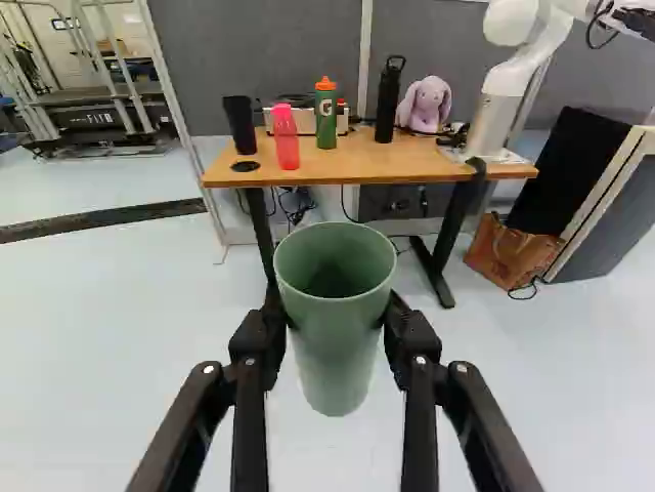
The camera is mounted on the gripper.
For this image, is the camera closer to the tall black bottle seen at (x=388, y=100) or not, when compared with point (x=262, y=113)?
Yes
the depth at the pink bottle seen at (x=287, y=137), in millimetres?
Looks like 698 mm.
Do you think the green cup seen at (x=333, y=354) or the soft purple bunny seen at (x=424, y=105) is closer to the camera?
The green cup is nearer the lens.
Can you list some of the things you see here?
cup, bottles, plush toy, desk, white robot arm, brown bag
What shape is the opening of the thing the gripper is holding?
The opening is round.
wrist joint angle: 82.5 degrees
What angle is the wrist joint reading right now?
82.5 degrees
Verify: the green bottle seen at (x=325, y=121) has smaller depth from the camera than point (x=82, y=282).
Yes
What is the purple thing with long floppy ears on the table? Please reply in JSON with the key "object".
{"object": "stuffed bunny"}
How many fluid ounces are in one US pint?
16 fluid ounces
